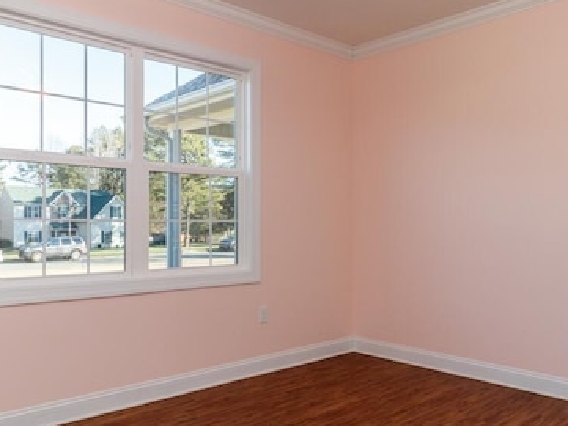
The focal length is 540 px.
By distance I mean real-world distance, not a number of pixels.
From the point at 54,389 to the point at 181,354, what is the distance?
88 centimetres

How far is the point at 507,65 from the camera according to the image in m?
3.97

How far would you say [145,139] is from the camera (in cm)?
375

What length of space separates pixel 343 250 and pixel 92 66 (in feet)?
8.56

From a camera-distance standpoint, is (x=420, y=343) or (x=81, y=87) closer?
(x=81, y=87)

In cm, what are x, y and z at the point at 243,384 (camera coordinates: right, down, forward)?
(-31, 129, 394)

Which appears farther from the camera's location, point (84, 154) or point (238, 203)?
point (238, 203)

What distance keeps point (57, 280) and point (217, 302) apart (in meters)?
1.17

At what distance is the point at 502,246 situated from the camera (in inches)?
155

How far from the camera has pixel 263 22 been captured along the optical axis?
14.2 ft

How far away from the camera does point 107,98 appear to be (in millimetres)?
3607

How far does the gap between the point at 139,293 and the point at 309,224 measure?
168cm

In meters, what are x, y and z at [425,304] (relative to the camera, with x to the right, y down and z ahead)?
(1.18, 0.76, 4.41)

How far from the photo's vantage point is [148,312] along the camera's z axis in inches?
142

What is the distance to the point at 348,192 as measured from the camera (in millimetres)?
5013

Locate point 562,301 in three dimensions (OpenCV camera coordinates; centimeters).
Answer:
(190, 60, 360)

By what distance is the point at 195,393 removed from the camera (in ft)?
12.2

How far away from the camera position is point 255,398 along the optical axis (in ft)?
11.9

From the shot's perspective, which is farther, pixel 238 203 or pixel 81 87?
pixel 238 203

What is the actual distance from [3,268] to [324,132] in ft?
9.23

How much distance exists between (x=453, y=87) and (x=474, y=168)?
2.22 ft
